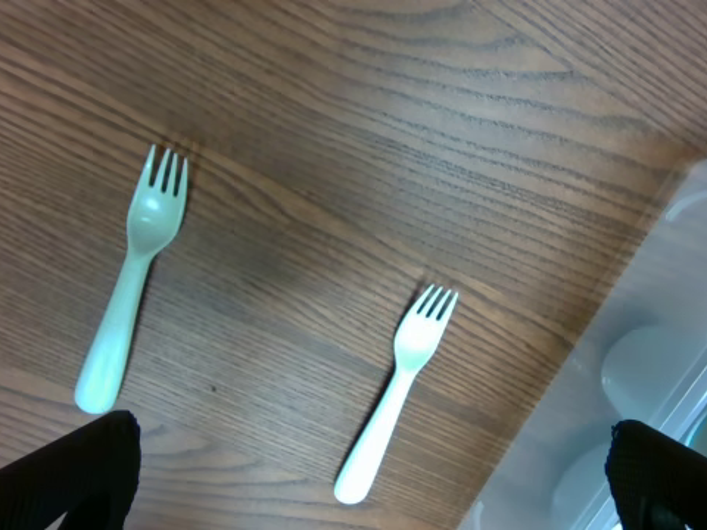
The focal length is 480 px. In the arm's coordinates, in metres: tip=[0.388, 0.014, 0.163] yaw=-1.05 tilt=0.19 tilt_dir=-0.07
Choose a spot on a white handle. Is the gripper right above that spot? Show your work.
White handle: pixel (361, 468)
Where the gripper would land: (342, 236)
Error right in the picture ≈ 0.009 m
Error up in the picture ≈ -0.147 m
Picture right, in the arm's axes = (cos(yaw), sin(yaw)) = (cos(-1.05), sin(-1.05)) = (0.498, -0.867)
Picture up, in the arm's axes = (-sin(yaw), cos(yaw)) = (0.867, 0.498)
Move = error right × picture right + error up × picture up = 0.009 × (0.498, -0.867) + (-0.147) × (0.867, 0.498) = (-0.123, -0.081) m
Goal = tip + move = (0.388, 0.014) + (-0.123, -0.081) = (0.265, -0.067) m
Length of the move = √((-0.123)² + (-0.081)²) = 0.147 m
Lined up (within 0.02 m)? 0.147 ≥ 0.02, so no
